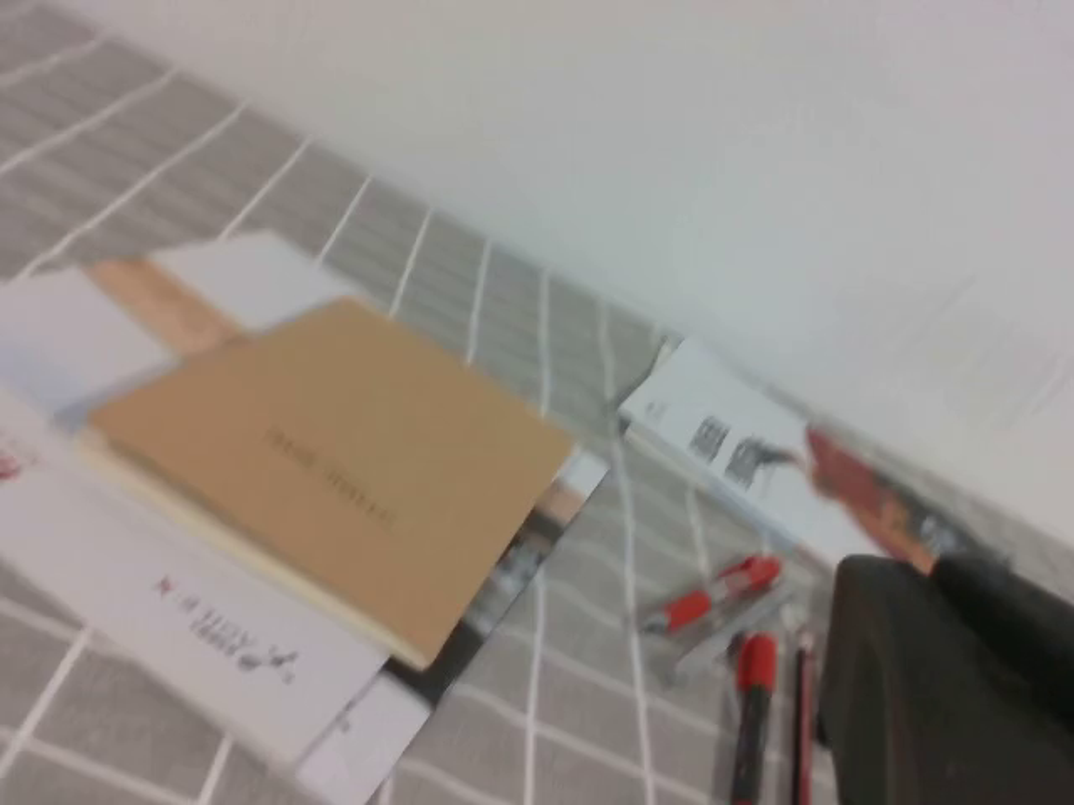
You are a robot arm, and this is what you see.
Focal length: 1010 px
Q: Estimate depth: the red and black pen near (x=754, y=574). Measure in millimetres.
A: 523
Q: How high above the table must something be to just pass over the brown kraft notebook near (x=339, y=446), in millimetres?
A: 16
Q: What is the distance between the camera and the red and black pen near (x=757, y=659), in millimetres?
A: 453
